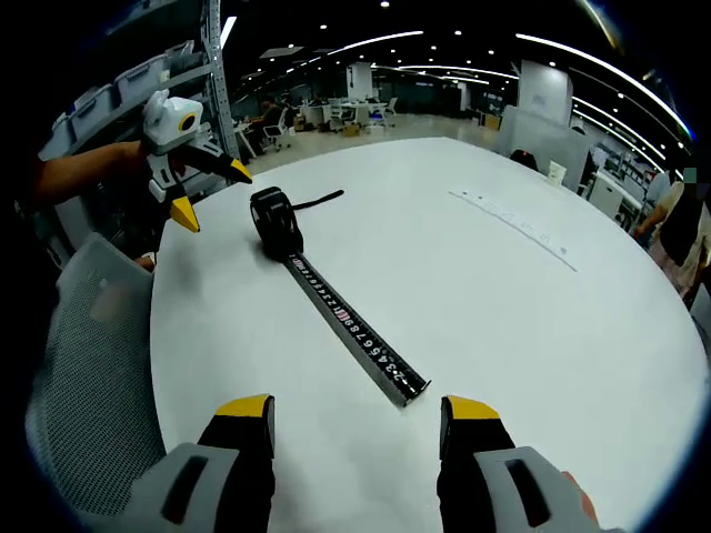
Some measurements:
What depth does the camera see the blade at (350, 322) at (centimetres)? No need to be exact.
22
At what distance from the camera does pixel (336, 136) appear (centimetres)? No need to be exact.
388
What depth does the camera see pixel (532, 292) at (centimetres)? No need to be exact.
25
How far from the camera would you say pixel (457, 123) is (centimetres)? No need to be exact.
435
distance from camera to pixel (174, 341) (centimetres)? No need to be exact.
21
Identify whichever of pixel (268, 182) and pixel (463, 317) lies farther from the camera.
pixel (268, 182)
